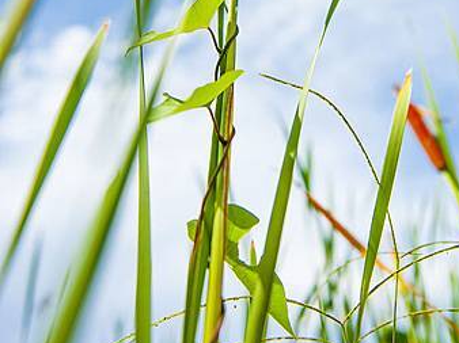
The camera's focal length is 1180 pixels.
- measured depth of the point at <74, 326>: 0.87 m
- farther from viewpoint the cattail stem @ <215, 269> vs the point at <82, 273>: the cattail stem @ <215, 269>
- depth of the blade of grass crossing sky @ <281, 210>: 1.23 m
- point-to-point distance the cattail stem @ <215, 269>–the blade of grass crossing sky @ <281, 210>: 0.09 m
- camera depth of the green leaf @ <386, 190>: 1.34 m
